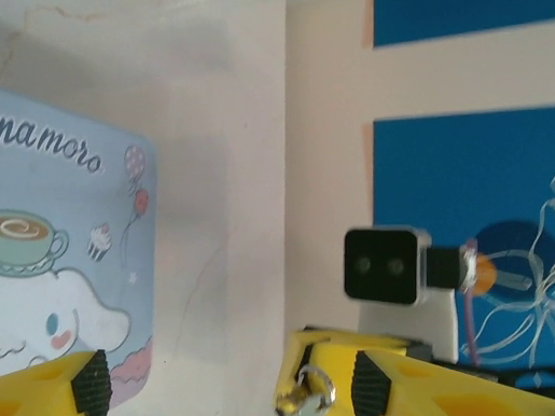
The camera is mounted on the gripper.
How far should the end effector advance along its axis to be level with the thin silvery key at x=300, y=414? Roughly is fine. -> 4 centimeters
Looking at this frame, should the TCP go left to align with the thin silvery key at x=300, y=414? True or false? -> False
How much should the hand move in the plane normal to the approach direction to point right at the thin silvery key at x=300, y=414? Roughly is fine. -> 3 centimeters to the right / 6 centimeters down
